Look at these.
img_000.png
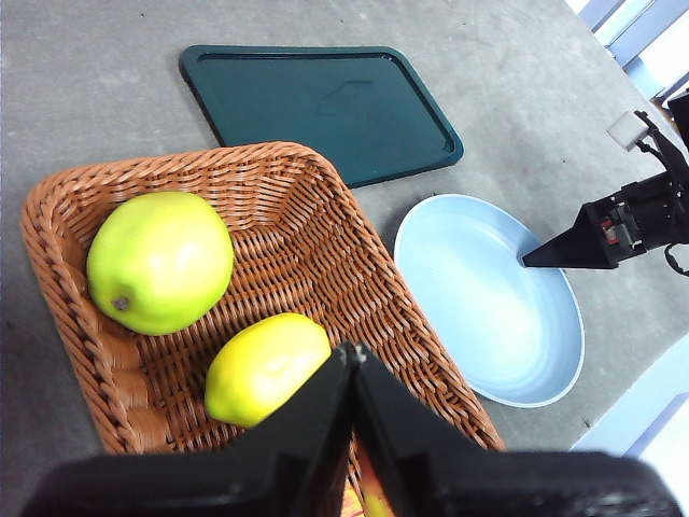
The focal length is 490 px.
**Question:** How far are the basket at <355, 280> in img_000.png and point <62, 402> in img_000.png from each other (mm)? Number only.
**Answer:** 187

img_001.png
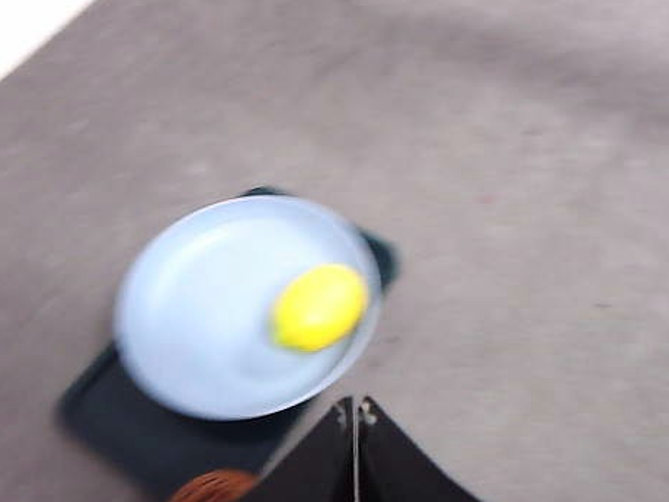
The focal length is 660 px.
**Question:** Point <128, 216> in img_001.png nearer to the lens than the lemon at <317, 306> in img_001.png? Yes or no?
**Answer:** no

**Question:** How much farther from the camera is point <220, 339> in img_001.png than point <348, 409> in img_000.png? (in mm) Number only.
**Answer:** 421

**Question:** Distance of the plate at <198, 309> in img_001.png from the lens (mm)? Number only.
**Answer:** 549

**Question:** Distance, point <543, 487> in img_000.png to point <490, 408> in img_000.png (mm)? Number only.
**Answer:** 363

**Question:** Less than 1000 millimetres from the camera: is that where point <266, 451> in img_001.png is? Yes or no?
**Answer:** yes

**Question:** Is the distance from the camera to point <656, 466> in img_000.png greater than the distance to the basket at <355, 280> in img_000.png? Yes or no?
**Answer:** yes

